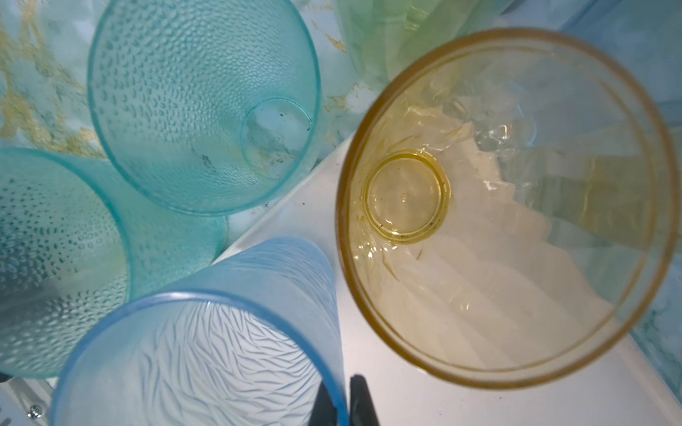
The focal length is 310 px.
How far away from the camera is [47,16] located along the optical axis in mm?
209

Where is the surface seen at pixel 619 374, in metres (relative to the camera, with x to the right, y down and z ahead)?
(0.204, 0.112, 0.230)

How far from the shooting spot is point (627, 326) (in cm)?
8.3

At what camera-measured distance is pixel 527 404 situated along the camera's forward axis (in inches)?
9.13

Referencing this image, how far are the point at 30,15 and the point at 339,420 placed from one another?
0.311 m

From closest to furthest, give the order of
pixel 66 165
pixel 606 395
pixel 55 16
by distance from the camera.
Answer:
pixel 66 165
pixel 55 16
pixel 606 395

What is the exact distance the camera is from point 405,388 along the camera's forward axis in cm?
23.1

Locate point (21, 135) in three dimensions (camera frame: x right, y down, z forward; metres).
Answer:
(-0.232, -0.052, 0.213)

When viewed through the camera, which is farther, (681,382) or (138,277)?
(681,382)

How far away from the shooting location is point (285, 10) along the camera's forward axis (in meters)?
0.101

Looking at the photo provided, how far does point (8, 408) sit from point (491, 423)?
373 millimetres

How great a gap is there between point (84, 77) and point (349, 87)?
189 mm

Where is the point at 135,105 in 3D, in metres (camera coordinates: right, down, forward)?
(-0.077, -0.037, 0.112)

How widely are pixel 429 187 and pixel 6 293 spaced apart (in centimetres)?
22.8

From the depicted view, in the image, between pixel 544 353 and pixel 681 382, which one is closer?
pixel 544 353

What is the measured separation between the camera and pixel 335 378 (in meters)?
0.080

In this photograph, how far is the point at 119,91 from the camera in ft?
0.348

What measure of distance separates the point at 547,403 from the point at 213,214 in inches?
10.64

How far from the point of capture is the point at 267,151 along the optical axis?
216mm

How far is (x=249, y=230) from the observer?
0.713ft

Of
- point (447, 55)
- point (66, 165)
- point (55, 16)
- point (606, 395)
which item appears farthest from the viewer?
point (606, 395)

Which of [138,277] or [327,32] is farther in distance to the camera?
[327,32]

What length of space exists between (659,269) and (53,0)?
34.5 centimetres
